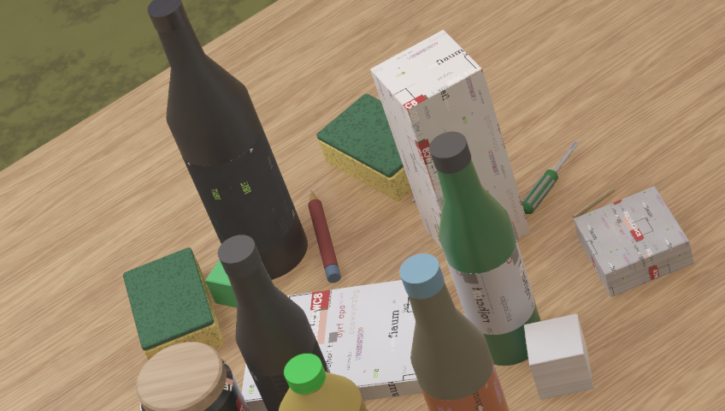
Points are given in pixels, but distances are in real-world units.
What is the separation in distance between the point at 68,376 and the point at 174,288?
12.7cm

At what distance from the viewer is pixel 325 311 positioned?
1.748 meters

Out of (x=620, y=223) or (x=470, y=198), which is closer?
(x=470, y=198)

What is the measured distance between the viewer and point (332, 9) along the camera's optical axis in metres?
2.094

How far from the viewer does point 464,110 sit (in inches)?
65.42

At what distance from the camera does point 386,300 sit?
5.703 ft

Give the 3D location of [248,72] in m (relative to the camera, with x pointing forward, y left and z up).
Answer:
(2.055, 0.119, 0.139)

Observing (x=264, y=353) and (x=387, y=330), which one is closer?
(x=264, y=353)

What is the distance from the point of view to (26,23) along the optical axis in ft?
10.913

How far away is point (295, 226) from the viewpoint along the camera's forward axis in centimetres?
181.3

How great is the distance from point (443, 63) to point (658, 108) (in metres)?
0.282

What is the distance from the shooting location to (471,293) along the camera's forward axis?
1615 mm

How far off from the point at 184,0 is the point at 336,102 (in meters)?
1.319

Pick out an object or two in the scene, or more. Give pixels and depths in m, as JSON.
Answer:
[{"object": "bottle", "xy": [482, 253], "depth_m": 1.579}]

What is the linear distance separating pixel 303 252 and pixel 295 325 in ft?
0.905

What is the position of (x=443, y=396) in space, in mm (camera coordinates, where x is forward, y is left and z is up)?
(1504, -62, -146)

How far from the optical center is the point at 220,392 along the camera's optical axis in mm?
1582

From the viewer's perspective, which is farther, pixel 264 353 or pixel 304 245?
pixel 304 245
